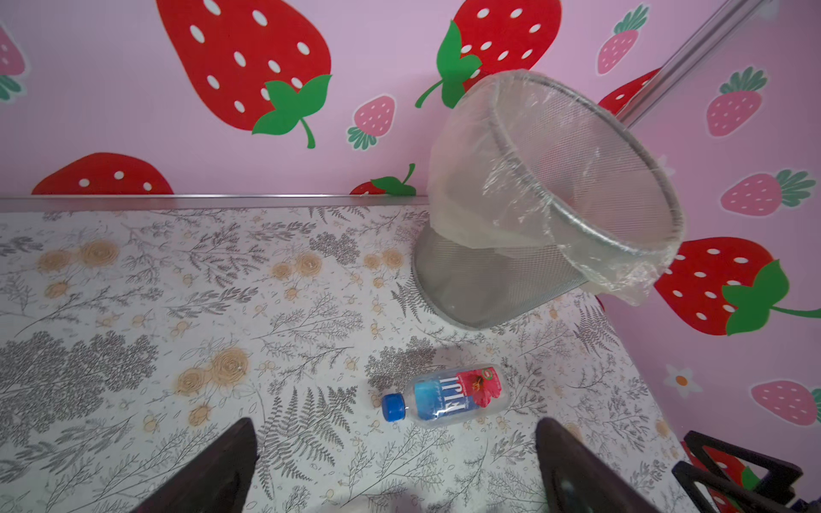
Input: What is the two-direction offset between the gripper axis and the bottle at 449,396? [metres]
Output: right 0.061, down 0.213
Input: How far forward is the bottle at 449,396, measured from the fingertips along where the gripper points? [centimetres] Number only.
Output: 19.2
